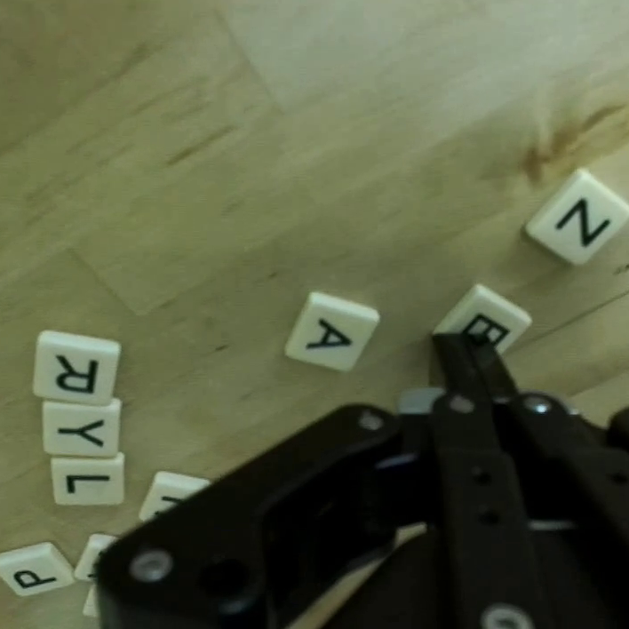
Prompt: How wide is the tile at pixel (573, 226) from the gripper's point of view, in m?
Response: 0.019m

